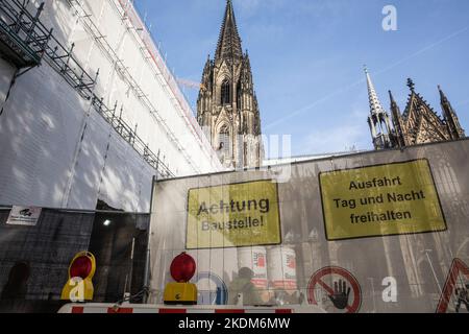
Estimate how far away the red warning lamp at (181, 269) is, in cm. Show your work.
Opposite edges: (183, 251), (183, 282)
Physical size ~ 33.6 cm
Size in pixels = 282 - 251 = 31 px
Focal length ~ 290 px
Depth = focal length * physical size / size in pixels = 290 * 33.6 / 31 = 314.3 cm
